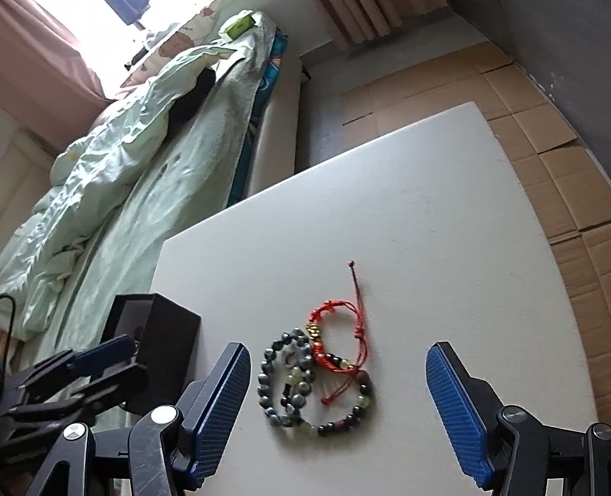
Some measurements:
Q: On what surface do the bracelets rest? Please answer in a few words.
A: On the white tabletop.
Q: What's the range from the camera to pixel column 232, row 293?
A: 0.31 metres.
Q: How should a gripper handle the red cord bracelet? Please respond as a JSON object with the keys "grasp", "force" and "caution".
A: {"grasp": "pinch the cord from above", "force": "gentle", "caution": "avoid snagging the neighbouring beaded bracelets"}
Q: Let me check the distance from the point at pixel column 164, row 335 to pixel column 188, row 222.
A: 0.28 metres.
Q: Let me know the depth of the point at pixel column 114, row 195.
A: 0.74 metres.
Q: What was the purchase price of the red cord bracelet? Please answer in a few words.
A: The photo cannot show that.
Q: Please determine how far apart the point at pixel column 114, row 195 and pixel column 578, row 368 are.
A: 0.90 metres.
